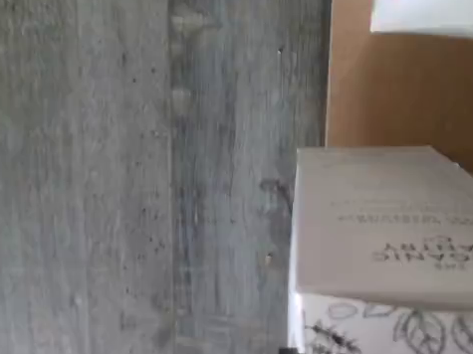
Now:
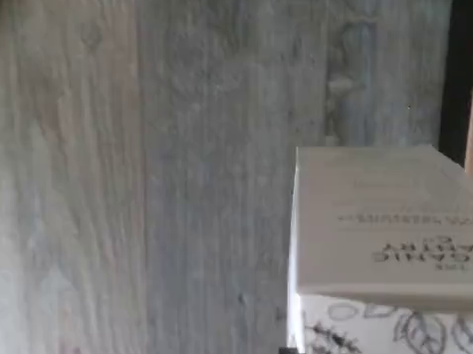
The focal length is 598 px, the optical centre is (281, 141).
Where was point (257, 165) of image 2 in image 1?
[84, 126]
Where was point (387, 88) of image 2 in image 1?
[249, 25]
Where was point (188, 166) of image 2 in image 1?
out of view
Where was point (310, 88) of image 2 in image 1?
[147, 25]
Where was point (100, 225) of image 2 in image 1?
out of view
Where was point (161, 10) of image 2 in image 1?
out of view
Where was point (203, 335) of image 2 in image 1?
[28, 347]
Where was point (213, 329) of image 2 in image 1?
[40, 340]
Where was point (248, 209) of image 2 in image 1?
[75, 183]
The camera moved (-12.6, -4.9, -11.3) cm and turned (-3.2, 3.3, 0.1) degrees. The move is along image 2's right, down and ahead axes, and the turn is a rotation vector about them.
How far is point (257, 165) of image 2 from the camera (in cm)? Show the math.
In image 1: (84, 126)
Lens distortion: small
With the camera's turn undone = (84, 126) rotated by (3.2, -3.3, -0.1) degrees = (44, 92)
Parallax in x = 44 - 257 = -213 px
Pixels from centre = 44 - 281 = -237 px
Depth = (focal length * move right - pixels from centre * move ahead) / parallax = (598 * (-12.6) - (-237) * (-11.3)) / (-213) = (-7534.8 - 2678.1) / (-213) = -10212.9 / (-213) = 47.9 cm
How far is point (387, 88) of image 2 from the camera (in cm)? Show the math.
In image 1: (249, 25)
Lens distortion: small
With the camera's turn undone = (249, 25) rotated by (3.2, -3.3, -0.1) degrees = (213, -11)
Parallax in x = 213 - 387 = -174 px
Pixels from centre = 213 - 281 = -68 px
Depth = (focal length * move right - pixels from centre * move ahead) / parallax = (598 * (-12.6) - (-68) * (-11.3)) / (-174) = (-7534.8 - 768.4) / (-174) = -8303.2 / (-174) = 47.7 cm
